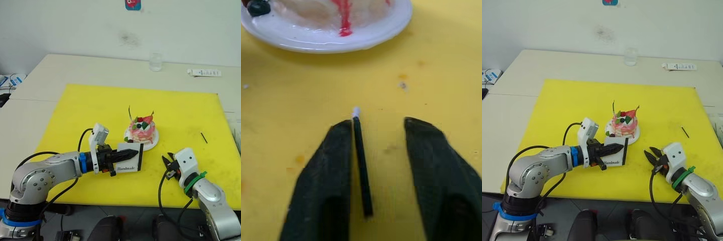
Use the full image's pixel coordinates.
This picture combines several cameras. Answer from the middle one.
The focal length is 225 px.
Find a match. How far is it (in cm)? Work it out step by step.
Position in the image: (362, 161)
Opposite edges: (354, 108), (369, 217)
Apparent size = sqrt((369 - 354)**2 + (217 - 108)**2) = 110 px
Actual size ~ 4.9 cm
Distance = focal length * actual size / apparent size = 225 * 4.9 / 110 = 10.0 cm
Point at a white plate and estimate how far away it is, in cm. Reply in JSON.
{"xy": [326, 34], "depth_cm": 12.7}
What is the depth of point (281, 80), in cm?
12.1
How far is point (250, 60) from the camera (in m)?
0.131
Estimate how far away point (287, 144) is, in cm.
9.6
